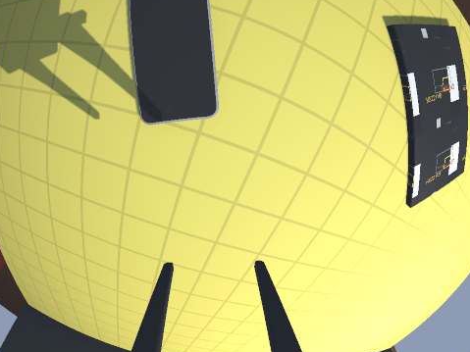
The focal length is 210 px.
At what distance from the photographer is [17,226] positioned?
0.697 feet

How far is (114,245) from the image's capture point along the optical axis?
23.3 cm

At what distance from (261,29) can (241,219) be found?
190mm

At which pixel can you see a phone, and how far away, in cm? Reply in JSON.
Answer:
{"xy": [173, 47], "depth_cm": 14.8}

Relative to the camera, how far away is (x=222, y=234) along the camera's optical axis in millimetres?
234

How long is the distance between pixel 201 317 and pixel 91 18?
44.8 centimetres

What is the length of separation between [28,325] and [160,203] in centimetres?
63.8

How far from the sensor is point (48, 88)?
14.9 cm

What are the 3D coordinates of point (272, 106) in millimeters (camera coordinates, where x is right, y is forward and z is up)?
(34, 182, 63)

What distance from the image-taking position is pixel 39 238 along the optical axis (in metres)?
0.224

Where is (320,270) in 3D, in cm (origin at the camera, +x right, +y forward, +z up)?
(12.9, 27.3, -13.5)

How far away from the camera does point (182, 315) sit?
0.303 metres

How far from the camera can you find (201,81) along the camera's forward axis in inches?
6.35

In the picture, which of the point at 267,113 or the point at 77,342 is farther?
the point at 77,342

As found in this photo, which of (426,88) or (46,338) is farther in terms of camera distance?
(46,338)

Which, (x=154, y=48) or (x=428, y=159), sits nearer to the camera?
(x=154, y=48)

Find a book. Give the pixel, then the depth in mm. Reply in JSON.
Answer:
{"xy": [426, 108], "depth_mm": 173}

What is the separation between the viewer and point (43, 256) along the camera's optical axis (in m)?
0.240

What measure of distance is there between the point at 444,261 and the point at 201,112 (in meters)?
0.675
